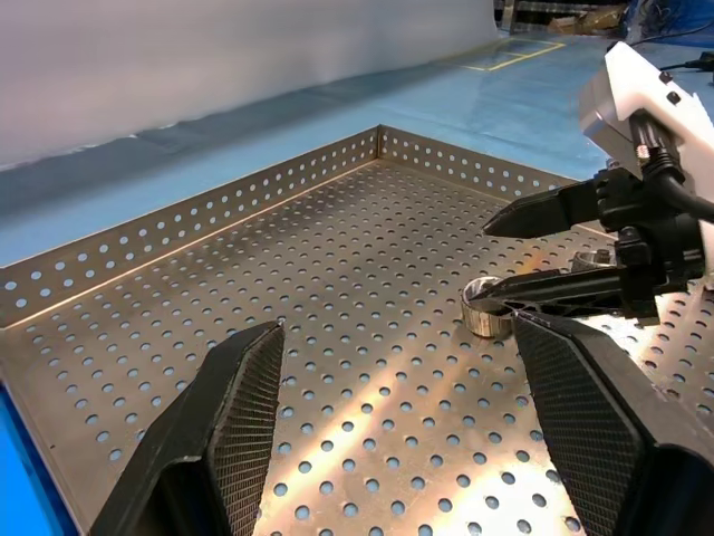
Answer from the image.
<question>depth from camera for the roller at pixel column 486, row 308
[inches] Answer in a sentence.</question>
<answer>Measured from the camera, the roller at pixel column 486, row 308 is 10 inches away.</answer>
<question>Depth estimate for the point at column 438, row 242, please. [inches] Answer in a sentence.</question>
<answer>The point at column 438, row 242 lies at roughly 14 inches from the camera.</answer>
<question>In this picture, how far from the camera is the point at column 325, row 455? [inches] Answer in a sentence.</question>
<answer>The camera is separated from the point at column 325, row 455 by 8 inches.</answer>
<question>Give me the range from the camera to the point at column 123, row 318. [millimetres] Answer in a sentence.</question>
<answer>The estimated depth of the point at column 123, row 318 from the camera is 278 millimetres.</answer>
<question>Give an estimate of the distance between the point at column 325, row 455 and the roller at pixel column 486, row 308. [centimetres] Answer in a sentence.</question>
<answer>From the point at column 325, row 455 to the roller at pixel column 486, row 308 it is 13 centimetres.</answer>
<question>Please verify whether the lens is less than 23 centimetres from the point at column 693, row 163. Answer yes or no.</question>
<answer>Yes.</answer>
